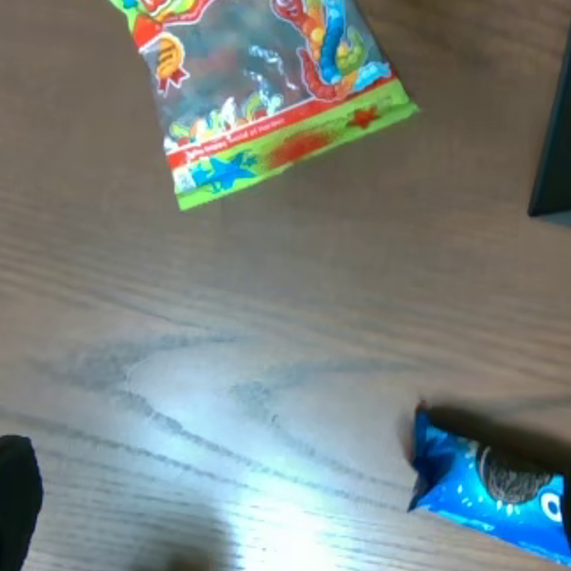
1. If a horizontal line sweeps down the photo from its top edge, which would it touch first, the Haribo packet at (275, 81) or the blue Oreo pack?
The Haribo packet.
2. If the column index for the Haribo packet at (275, 81) were accidentally copied from the blue Oreo pack, would it be too large or too small, with columns numbered left to right?
Too large.
3. To slide the Haribo packet at (275, 81) away from the blue Oreo pack, which way do I push it, right or left, from the camera's view?
Left.
4. If a gradient fades the image to black at its bottom edge, which of the blue Oreo pack or the Haribo packet at (275, 81) would be dimmed more?
The blue Oreo pack.
